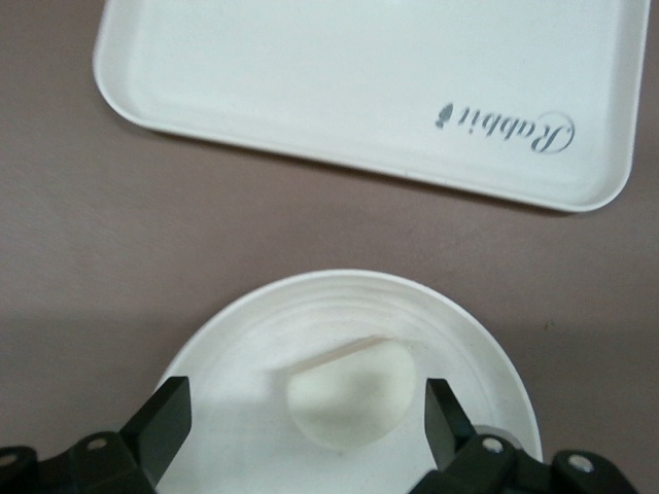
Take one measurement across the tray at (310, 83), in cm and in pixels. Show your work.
True size: about 30.8 cm
Edge pixels: (110, 106), (637, 106)
Size in the image = 637 - 110 = 527 px
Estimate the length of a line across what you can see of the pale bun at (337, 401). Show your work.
True size: about 6.4 cm
Edge pixels: (291, 419), (417, 371)
Size in the image = sqrt((417 - 291)^2 + (419 - 371)^2) = 135 px
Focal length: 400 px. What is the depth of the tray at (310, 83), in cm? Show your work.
Depth = focal length * true size / size in the image = 400 * 30.8 / 527 = 23.4 cm
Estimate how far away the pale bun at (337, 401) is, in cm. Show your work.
Depth = focal length * true size / size in the image = 400 * 6.4 / 135 = 19.0 cm
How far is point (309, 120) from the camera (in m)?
0.23
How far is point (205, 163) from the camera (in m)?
0.22
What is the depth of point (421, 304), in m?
0.21
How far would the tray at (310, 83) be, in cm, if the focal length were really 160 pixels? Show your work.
Depth = focal length * true size / size in the image = 160 * 30.8 / 527 = 9.4 cm
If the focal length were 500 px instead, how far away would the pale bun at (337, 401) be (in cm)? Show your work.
Depth = focal length * true size / size in the image = 500 * 6.4 / 135 = 23.7 cm
